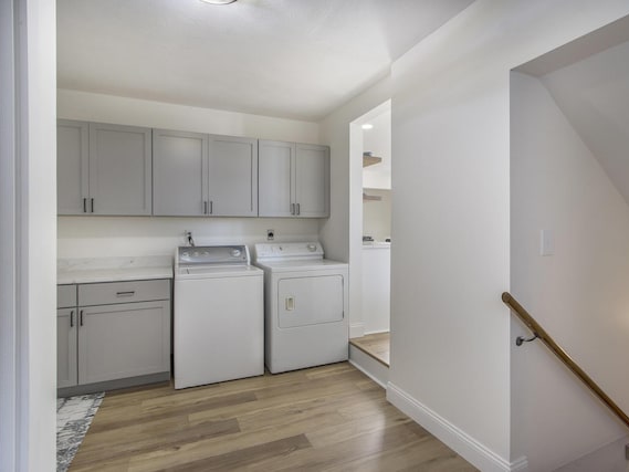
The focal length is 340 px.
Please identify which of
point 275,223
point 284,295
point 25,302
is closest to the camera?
point 25,302

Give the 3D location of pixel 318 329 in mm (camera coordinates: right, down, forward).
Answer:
(44, 849, 3032)

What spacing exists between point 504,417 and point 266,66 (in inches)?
103

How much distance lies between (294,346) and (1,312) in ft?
7.40

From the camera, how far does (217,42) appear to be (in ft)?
7.08

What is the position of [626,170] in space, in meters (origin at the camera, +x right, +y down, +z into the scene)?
(1.75, -0.37, 1.82)

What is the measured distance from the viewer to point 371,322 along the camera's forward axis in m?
3.39

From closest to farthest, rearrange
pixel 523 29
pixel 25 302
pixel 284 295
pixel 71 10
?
pixel 25 302
pixel 523 29
pixel 71 10
pixel 284 295

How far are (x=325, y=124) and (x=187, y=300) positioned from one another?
7.50 ft

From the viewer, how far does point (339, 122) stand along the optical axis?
3.33 m

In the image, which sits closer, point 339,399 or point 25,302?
point 25,302

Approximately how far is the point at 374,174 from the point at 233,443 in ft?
11.7

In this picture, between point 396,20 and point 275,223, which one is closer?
point 396,20

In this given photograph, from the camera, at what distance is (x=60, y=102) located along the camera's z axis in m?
2.95

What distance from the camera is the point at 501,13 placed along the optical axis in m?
1.59

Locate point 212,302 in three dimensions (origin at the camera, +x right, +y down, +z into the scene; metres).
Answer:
(-0.81, 0.53, 2.73)

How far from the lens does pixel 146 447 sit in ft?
6.43

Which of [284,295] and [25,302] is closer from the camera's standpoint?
[25,302]

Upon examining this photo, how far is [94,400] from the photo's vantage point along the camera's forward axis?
2.48m

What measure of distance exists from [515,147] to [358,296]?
2.06 m

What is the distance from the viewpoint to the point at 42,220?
1.08 metres

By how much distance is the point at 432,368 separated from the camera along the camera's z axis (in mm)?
2007

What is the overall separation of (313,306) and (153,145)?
1978 mm
